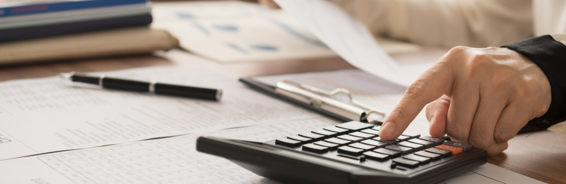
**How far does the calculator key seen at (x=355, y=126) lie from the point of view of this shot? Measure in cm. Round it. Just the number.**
41

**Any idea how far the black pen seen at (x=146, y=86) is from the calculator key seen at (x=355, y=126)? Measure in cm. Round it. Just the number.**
20

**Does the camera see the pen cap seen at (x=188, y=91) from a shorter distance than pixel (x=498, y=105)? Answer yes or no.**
No

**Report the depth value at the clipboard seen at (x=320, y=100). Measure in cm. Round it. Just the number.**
51

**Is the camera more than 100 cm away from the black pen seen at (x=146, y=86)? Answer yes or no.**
No

